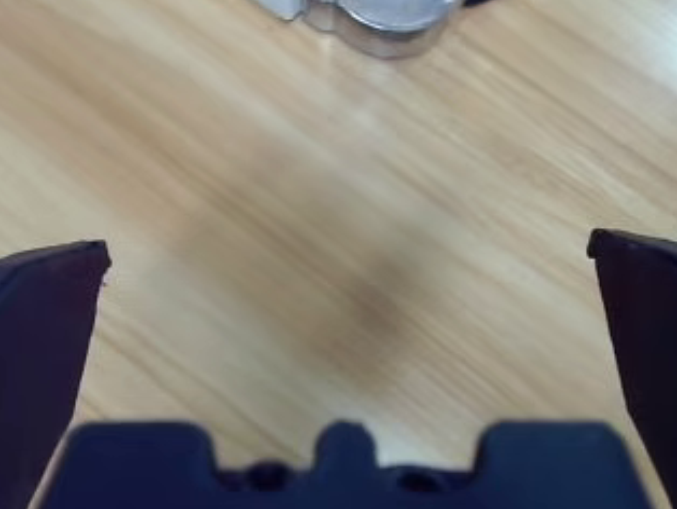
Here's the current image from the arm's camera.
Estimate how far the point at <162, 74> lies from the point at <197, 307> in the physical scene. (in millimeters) roughly 121mm
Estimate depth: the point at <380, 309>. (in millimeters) Maybe 304mm.
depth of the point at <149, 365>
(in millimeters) It's about 292mm away.
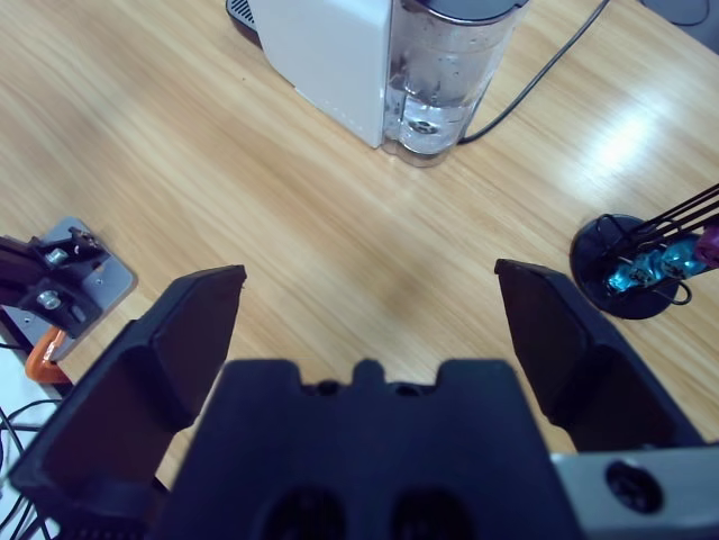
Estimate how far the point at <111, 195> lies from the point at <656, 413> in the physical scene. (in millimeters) roughly 463mm
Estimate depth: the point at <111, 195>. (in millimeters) Maybe 359mm.
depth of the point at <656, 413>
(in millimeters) It's about 63mm away.
